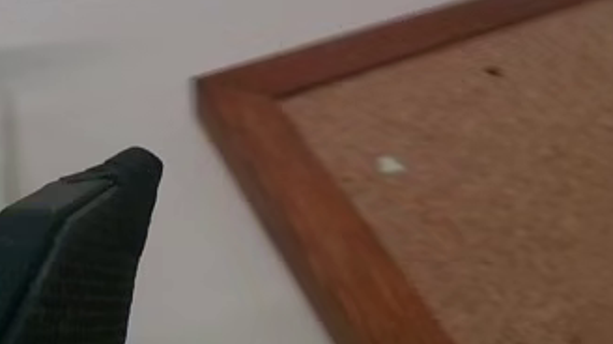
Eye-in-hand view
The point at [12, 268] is 108 mm above the work surface.
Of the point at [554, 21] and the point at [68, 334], the point at [554, 21] is lower.
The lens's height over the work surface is 166 mm.
